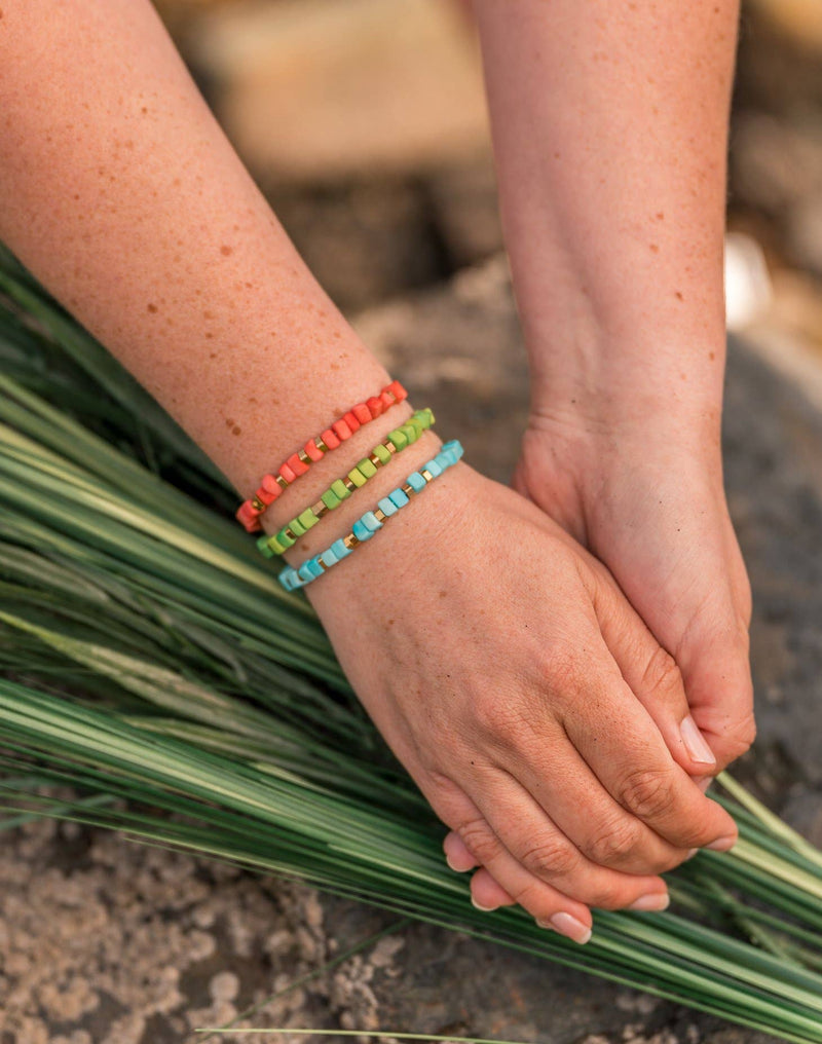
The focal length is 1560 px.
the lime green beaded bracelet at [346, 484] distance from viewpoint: 39 cm.
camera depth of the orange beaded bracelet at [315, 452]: 39 cm.
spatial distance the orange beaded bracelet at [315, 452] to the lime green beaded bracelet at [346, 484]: 1 cm.
